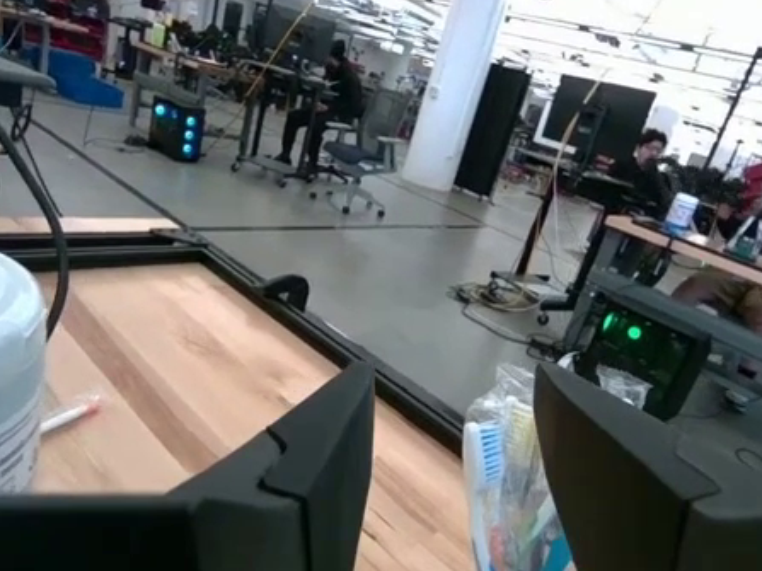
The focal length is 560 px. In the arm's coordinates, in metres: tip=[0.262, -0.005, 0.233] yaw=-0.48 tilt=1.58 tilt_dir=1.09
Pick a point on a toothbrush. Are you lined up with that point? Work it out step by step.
Toothbrush: pixel (483, 450)
Spot straight below the gripper: below the picture
Offset right in the picture ≈ 0.045 m
Offset up in the picture ≈ 0.101 m
Picture right, in the arm's axes = (cos(yaw), sin(yaw)) = (cos(-0.48), sin(-0.48)) = (0.887, -0.462)
Picture up, in the arm's axes = (-sin(yaw), cos(yaw)) = (0.462, 0.887)
Move = offset right * picture right + offset up * picture up = 0.045 * (0.887, -0.462) + 0.101 * (0.462, 0.887) = (0.087, 0.069) m
Goal = tip + move = (0.262, -0.005) + (0.087, 0.069) = (0.349, 0.064) m
Distance to move = sqrt(0.087^2 + 0.069^2) = 0.111 m
Lined up (within 0.02 m)? 0.111 >= 0.02, so no
